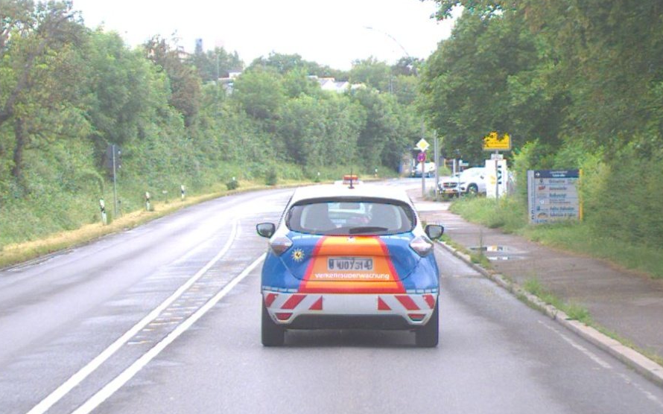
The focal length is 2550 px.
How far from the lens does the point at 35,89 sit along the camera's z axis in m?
77.4

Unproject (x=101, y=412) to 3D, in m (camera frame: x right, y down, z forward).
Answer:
(-1.45, 1.29, 16.11)

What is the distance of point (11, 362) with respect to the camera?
2087cm

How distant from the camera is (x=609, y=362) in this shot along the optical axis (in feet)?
68.3

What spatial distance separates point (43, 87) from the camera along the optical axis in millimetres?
77789

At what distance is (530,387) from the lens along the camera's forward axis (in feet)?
60.7

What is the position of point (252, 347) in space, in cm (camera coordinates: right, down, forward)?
(-71, 124, 2271)

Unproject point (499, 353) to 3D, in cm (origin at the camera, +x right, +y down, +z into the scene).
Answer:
(149, 128, 2254)

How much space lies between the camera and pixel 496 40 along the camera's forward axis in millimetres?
73475

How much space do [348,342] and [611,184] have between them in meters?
39.3

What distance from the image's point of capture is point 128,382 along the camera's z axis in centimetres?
1880

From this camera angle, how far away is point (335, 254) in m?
23.2

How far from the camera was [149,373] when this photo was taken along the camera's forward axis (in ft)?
64.8
